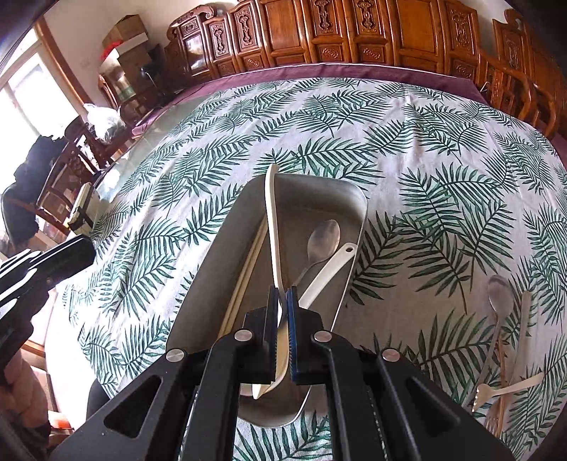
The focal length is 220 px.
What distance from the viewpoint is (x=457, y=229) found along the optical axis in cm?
18.6

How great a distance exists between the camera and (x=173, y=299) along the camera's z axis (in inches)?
9.30

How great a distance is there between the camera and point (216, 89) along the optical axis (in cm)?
98.2

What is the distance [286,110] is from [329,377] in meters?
0.45

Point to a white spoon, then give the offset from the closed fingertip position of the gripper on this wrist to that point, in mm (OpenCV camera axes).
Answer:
[271,227], offset (-8, -44, 9)

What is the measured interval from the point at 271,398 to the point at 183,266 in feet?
0.61

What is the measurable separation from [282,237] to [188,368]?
0.595 ft

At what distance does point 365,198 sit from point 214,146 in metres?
0.33

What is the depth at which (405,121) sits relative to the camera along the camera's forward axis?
0.966 feet

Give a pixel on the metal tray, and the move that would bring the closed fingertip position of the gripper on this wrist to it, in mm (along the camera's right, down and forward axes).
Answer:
(209,284), offset (-69, 5, 62)

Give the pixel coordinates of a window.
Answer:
(25, 81)

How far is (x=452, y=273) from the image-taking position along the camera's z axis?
167 millimetres

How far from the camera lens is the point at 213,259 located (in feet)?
0.63

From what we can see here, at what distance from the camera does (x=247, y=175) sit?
311 mm

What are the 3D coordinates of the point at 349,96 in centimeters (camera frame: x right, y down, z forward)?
(14.1, -30.2, 37.4)

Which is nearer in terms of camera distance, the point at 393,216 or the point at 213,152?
the point at 393,216

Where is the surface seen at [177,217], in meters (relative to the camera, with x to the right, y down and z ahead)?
(-0.162, -0.033, 0.309)

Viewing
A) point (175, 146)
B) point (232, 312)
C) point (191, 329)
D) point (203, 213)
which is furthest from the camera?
point (175, 146)

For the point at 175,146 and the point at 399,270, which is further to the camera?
the point at 175,146

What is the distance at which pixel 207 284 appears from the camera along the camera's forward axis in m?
0.19
